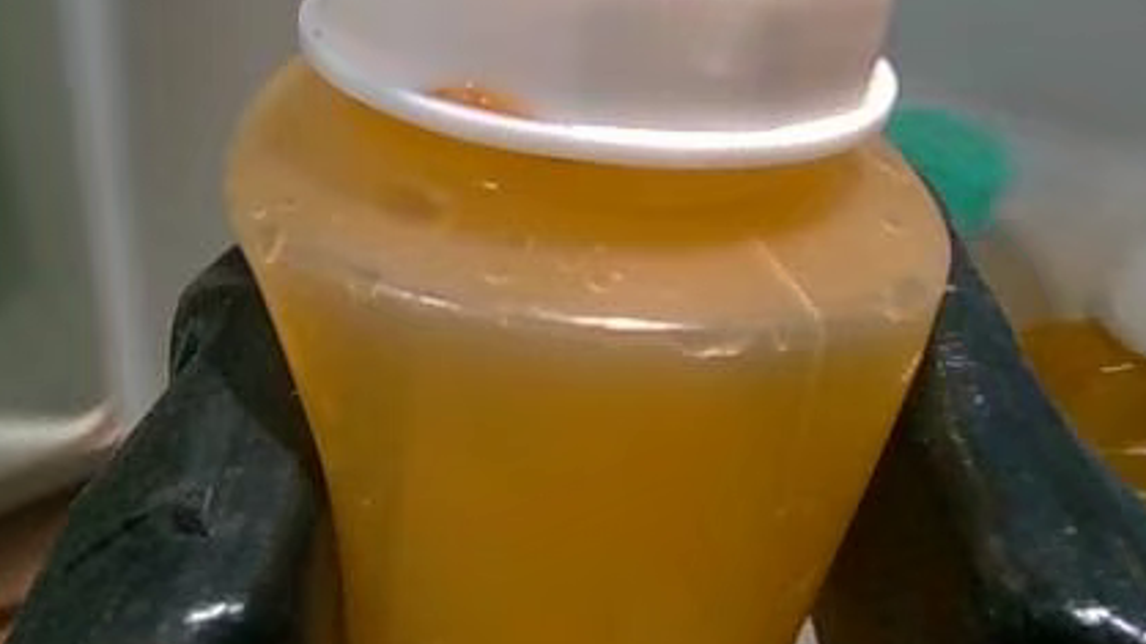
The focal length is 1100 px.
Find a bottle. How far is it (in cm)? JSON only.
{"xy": [590, 239], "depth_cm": 5.8}
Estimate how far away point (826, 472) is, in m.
0.06
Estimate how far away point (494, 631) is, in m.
0.07
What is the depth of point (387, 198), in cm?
6.2
